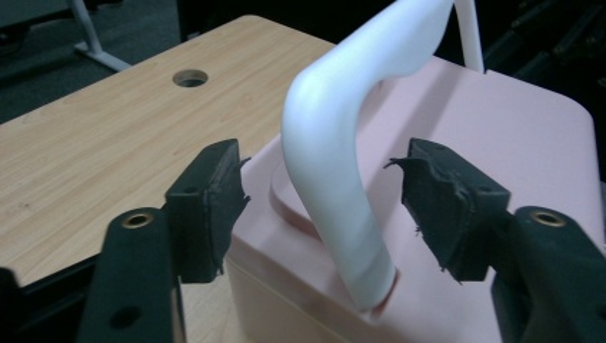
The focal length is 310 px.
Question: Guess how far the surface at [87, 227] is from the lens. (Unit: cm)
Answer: about 27.5 cm

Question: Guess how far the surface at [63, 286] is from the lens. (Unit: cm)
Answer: about 6.6 cm

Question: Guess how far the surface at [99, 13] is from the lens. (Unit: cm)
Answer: about 197.9 cm

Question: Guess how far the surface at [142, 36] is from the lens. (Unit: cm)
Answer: about 184.3 cm

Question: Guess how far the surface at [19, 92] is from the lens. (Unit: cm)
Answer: about 138.7 cm

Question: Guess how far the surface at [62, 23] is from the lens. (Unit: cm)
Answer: about 181.7 cm

